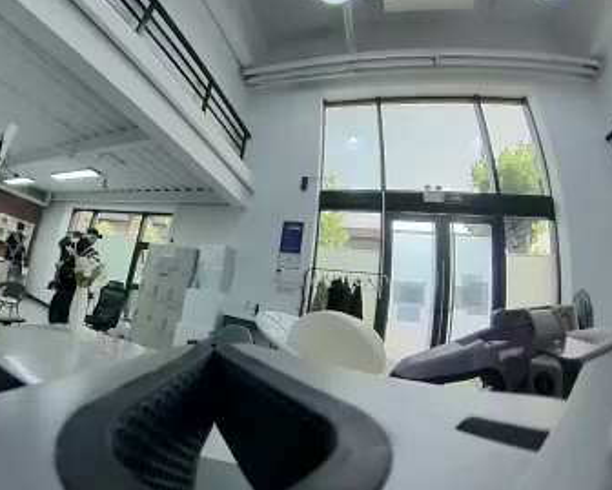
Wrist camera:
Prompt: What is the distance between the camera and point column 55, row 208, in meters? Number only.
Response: 4.471

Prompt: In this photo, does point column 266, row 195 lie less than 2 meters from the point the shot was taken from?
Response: nope

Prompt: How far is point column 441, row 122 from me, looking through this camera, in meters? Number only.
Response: 4.232

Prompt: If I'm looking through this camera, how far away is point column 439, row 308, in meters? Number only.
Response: 3.727

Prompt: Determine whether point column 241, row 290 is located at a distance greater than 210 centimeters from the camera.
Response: yep

